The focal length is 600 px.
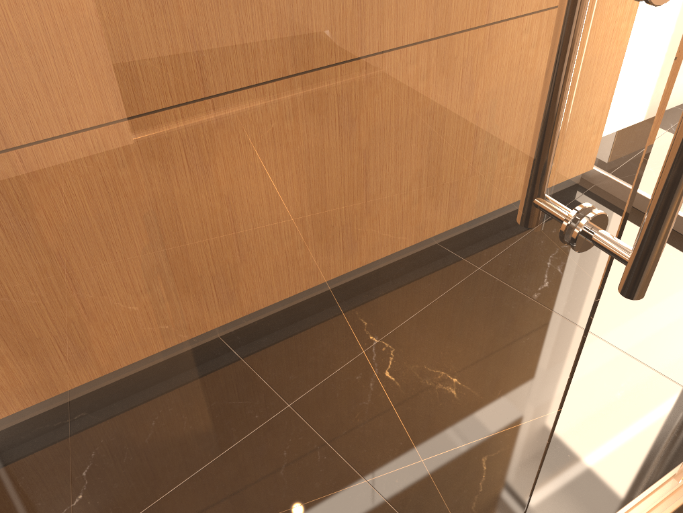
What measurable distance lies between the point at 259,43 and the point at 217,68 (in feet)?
0.09

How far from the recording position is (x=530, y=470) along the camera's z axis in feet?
3.05

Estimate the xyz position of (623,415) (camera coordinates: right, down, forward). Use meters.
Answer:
(0.90, 0.51, 1.90)

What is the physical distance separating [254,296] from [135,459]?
0.15 metres

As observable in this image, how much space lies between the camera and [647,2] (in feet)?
1.49

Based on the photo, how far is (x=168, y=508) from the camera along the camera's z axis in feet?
1.60

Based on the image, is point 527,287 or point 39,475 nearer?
point 39,475

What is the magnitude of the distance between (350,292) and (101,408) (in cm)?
19

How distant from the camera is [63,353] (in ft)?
1.15

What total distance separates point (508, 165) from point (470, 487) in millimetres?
533

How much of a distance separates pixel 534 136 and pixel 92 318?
352mm

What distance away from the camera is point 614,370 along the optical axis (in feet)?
6.69

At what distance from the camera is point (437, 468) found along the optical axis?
0.73 m

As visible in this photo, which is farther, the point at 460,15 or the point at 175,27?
the point at 460,15

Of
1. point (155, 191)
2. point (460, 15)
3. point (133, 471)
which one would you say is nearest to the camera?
point (155, 191)

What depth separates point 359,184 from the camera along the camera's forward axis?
1.32ft

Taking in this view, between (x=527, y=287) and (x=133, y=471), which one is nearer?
(x=133, y=471)

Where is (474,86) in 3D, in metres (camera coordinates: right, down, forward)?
(0.09, -0.12, 0.41)

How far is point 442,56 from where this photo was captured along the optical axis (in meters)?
0.38

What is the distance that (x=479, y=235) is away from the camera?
51 centimetres

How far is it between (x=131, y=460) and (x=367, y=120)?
29cm

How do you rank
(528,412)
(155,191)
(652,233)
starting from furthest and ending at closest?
1. (528,412)
2. (652,233)
3. (155,191)

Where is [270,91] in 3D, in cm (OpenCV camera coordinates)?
(-4, -9, 33)
